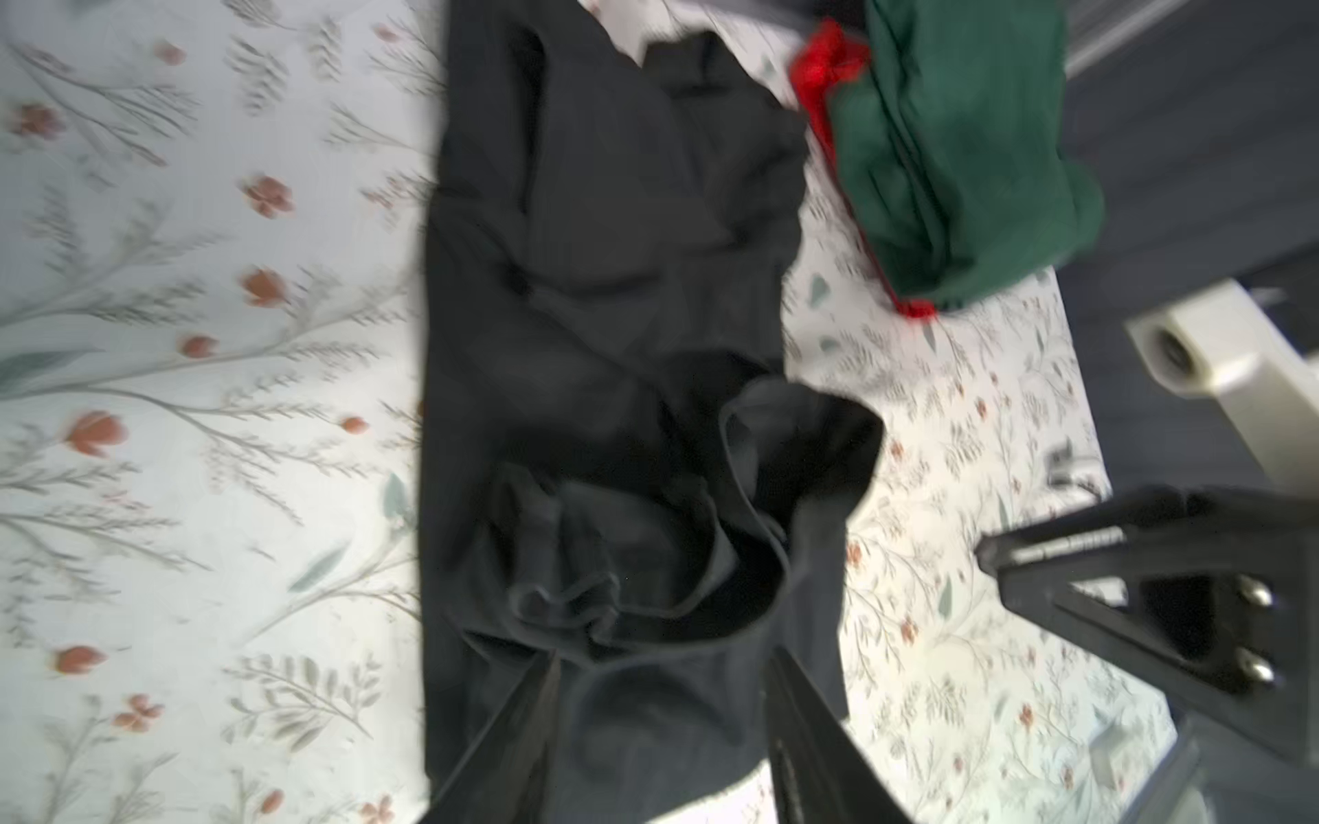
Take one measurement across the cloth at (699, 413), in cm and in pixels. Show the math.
Real span ~ 23.9 cm
Edge pixels: (425, 407), (876, 418)
Span in the image = sqrt((876 - 425)**2 + (418 - 407)**2) = 451 px
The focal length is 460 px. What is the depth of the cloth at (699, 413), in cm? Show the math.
Distance = focal length * real span / span in the image = 460 * 23.9 / 451 = 24.4 cm
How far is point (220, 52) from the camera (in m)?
0.20
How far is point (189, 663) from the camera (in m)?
0.17
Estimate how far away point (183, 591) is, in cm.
17.6
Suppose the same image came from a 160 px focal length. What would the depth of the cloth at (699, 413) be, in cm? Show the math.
Distance = focal length * real span / span in the image = 160 * 23.9 / 451 = 8.5 cm
